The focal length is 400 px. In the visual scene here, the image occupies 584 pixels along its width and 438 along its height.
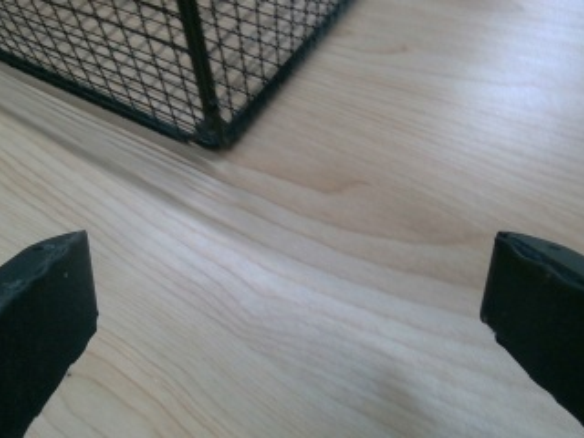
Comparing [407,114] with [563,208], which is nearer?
[563,208]

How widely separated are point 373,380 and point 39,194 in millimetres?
163

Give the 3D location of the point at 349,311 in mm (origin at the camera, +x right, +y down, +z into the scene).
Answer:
(20, 33, 145)

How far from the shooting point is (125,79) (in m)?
0.211

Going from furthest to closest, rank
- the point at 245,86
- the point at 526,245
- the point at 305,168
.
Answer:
the point at 245,86, the point at 305,168, the point at 526,245

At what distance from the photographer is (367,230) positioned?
163 mm

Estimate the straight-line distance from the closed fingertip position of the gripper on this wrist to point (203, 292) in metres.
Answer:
0.053

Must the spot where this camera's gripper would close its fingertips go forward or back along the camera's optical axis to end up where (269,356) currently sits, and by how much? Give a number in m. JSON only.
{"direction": "forward", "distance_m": 0.024}

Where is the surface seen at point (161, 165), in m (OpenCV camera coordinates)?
(-0.062, -0.025, 0.182)

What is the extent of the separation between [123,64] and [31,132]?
6.0 cm

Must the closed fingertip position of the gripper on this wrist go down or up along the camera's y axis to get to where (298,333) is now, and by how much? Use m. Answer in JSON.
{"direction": "down", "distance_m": 0.034}

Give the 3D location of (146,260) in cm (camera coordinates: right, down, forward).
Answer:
(-5.9, 1.7, 15.6)

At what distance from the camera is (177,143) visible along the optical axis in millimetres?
189

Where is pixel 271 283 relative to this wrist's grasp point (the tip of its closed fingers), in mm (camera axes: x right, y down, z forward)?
(-6, 18, 38)

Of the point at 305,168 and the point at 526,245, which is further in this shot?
the point at 305,168

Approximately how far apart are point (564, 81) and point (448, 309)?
140 mm

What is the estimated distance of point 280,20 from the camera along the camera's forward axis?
238mm

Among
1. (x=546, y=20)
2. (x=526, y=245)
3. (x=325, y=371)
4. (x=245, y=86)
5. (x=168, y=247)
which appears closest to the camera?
(x=526, y=245)

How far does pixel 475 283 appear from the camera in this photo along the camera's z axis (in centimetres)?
15.1

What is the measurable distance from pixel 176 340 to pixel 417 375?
83 mm

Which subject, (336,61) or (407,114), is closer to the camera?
(407,114)

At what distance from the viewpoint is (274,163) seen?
0.596 feet

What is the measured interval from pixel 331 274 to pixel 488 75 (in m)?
0.138

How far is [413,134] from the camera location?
19.0 cm

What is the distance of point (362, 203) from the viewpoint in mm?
169

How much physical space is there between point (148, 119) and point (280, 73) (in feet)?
0.229

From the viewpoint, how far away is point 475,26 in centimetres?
23.1
